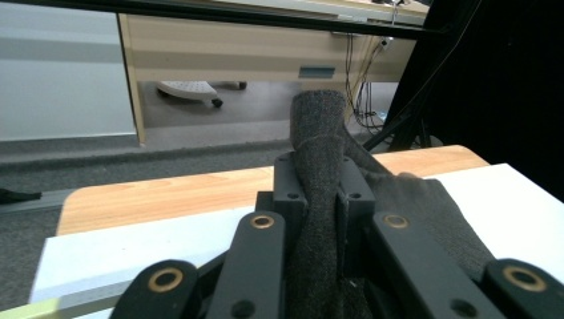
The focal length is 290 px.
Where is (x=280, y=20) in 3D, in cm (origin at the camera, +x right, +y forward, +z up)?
(-0.9, 96.8, 46.8)

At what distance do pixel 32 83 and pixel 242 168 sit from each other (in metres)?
0.873

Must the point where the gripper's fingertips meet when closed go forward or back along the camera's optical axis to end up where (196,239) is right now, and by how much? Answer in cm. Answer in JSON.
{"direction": "forward", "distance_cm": 22.7}

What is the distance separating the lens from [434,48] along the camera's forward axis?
4.287 feet

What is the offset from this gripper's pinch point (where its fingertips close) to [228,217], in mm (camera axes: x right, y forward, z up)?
(-80, 261, -67)

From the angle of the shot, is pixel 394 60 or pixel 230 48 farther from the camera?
pixel 394 60

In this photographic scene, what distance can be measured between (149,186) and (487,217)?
53.0 cm

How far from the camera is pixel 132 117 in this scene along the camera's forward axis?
1286mm

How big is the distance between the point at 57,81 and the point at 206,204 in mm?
1073

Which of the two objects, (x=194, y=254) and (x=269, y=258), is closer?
(x=269, y=258)

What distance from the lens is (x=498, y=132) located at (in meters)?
1.334

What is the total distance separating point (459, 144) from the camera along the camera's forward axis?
152.7cm

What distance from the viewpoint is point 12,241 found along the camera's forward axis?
0.921 metres

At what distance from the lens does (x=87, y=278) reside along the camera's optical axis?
0.282 m

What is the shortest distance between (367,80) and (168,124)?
115.3 centimetres

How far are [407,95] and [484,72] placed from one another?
351mm

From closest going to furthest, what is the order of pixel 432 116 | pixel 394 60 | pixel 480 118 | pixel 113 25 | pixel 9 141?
pixel 113 25, pixel 9 141, pixel 480 118, pixel 432 116, pixel 394 60

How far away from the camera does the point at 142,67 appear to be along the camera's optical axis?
3.984ft

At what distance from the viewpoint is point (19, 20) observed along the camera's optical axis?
946 millimetres

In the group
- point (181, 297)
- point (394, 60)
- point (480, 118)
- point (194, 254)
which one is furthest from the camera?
point (394, 60)

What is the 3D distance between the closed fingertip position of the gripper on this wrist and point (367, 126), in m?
1.883

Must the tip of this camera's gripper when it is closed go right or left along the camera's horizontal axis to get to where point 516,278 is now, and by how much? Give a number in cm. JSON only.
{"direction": "right", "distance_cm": 3.7}

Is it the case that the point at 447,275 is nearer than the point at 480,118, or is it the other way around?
the point at 447,275

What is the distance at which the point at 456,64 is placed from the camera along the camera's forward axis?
1.337 meters

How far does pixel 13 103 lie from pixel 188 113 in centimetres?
76.4

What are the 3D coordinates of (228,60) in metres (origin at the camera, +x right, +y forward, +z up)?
(-0.250, 1.326, 0.457)

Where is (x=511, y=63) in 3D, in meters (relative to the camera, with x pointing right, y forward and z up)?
(0.998, 1.248, 0.421)
